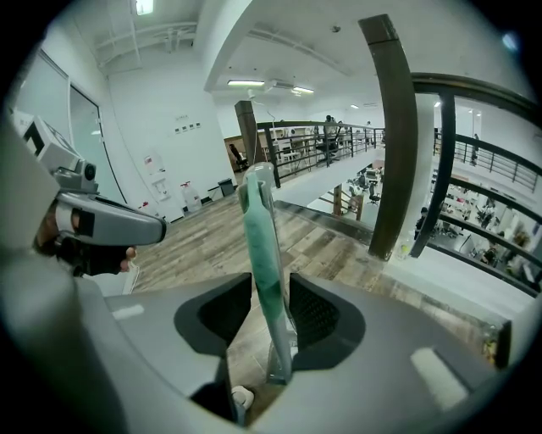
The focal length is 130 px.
Give the depth of the surface at (194, 195) relative to the camera. (Unit: cm) -> 210
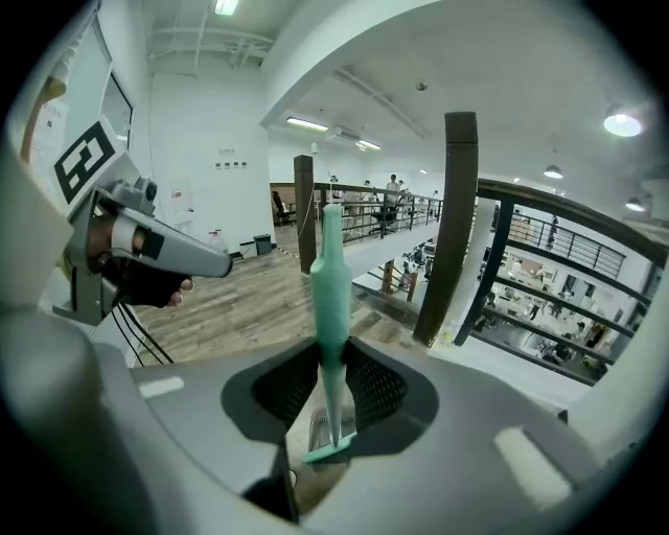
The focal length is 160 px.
Give the depth of the surface at (244, 139) relative to the camera. (Unit: cm) -> 189
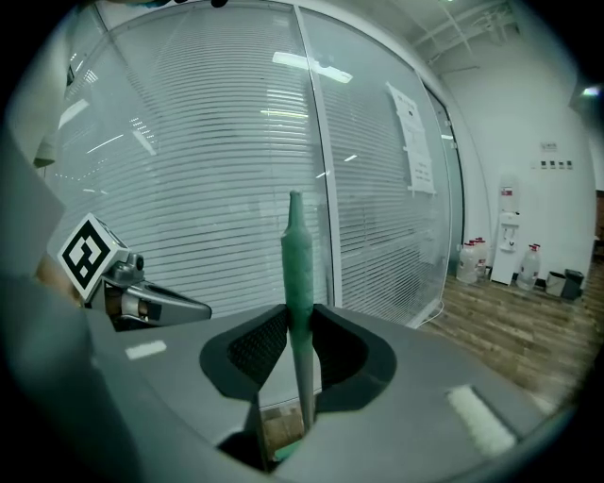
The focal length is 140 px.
Give the depth of the surface at (171, 255) relative to the camera. (Unit: cm) -> 32
